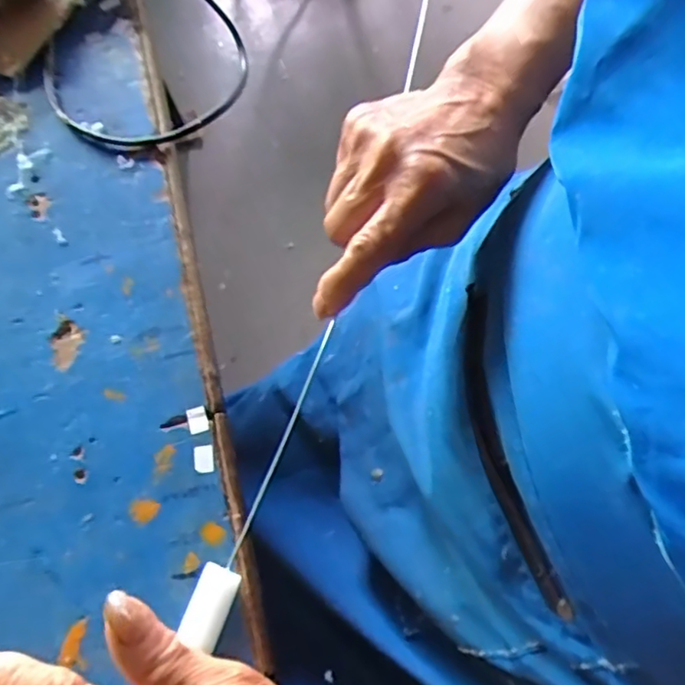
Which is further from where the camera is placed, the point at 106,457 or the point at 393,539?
the point at 393,539

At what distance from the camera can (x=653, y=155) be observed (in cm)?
17.2

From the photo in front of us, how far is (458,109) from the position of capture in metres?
0.28

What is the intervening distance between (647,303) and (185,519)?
8.10 inches

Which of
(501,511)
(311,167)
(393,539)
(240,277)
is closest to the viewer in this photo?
(501,511)

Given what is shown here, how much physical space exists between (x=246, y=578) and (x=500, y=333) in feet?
0.50

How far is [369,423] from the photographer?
393mm

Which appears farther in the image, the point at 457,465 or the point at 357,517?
the point at 357,517

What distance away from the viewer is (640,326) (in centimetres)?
15.7

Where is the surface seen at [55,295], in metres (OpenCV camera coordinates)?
(-0.144, -0.023, 0.316)

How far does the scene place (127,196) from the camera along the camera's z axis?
335 millimetres

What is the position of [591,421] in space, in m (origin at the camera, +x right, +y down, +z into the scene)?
(0.086, 0.028, 0.205)

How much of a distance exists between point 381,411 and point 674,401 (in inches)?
9.65

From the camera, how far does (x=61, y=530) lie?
270 mm

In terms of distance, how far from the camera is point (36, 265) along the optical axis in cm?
32.5

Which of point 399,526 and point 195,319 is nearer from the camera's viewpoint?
point 195,319

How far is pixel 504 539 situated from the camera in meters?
0.27

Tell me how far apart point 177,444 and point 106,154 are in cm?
17.3

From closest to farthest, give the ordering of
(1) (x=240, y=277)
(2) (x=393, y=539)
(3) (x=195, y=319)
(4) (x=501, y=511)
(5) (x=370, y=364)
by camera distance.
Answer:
(4) (x=501, y=511), (3) (x=195, y=319), (2) (x=393, y=539), (5) (x=370, y=364), (1) (x=240, y=277)

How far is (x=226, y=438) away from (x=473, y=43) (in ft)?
0.74

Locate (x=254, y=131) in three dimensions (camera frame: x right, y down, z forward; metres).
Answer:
(-0.172, -0.418, 1.227)

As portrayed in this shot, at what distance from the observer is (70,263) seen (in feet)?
1.06

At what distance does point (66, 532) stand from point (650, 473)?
0.24 metres
